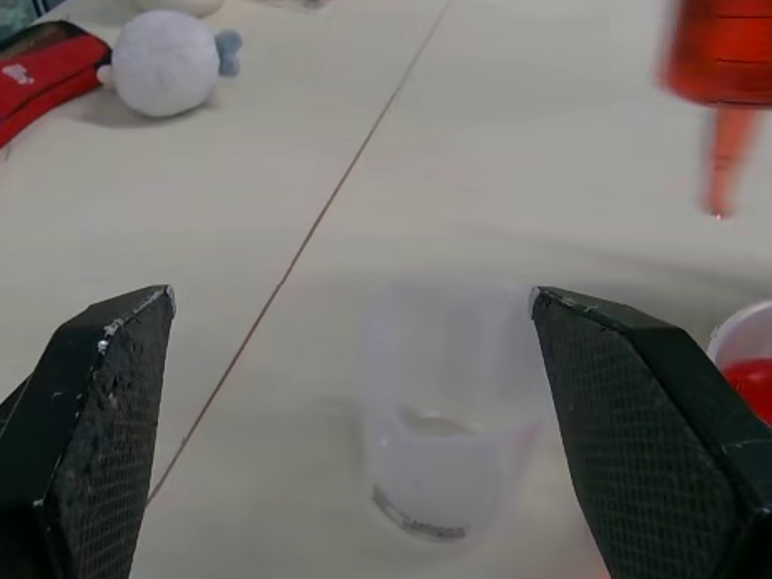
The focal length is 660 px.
Moving the small cup over to the white ball requires a horizontal shift in the frame to the left.
For the white ball versus the small cup in the camera frame, the vertical direction is up.
the small cup is the destination; in depth from the camera, the white ball goes closer
